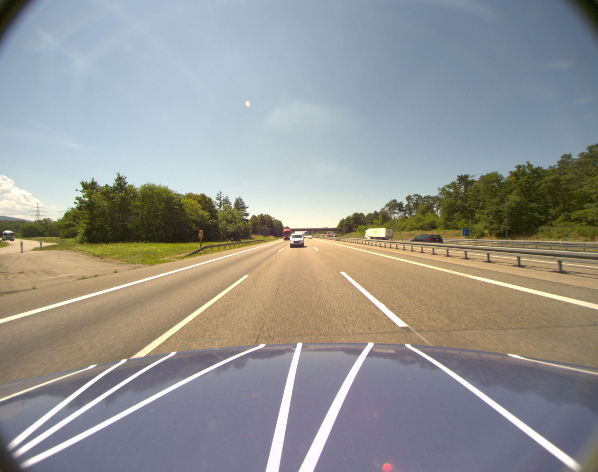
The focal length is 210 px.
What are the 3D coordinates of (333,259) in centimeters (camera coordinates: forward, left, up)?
(1322, -207, -133)

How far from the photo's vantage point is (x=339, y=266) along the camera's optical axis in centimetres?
1045

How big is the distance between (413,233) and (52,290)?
3090 inches

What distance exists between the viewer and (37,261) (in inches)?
560

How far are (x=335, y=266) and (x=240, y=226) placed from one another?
40586 millimetres

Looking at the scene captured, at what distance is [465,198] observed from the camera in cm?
6632

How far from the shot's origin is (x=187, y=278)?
879 cm

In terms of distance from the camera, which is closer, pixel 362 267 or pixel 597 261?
pixel 597 261

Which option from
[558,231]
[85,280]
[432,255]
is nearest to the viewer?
[85,280]

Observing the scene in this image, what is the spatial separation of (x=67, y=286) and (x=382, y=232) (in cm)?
7352

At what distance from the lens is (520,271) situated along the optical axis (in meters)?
7.79

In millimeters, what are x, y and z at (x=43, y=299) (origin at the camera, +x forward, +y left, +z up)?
(6296, 7704, -1816)

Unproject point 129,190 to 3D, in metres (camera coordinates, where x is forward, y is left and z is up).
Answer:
(32.74, 26.68, 7.53)

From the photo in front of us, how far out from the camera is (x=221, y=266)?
11939 mm

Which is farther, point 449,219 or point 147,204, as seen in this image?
point 449,219

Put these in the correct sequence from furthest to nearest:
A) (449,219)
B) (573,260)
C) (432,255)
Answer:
(449,219)
(432,255)
(573,260)

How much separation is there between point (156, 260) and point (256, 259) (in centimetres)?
721

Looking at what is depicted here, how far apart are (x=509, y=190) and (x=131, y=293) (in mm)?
70474

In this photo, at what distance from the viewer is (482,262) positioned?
33.6ft

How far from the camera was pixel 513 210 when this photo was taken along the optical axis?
4090 cm

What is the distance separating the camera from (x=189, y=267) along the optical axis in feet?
38.8

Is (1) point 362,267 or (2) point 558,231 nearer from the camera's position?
(1) point 362,267

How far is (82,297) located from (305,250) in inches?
672
